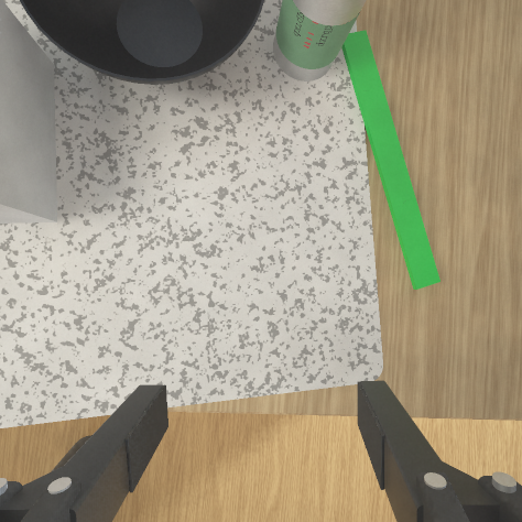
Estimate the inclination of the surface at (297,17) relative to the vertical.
0 deg
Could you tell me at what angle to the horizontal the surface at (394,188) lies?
0 deg
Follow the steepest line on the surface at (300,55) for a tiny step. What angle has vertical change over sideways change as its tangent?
90 deg
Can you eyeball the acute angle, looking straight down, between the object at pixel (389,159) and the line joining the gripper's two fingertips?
75 deg
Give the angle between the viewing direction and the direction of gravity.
7 deg
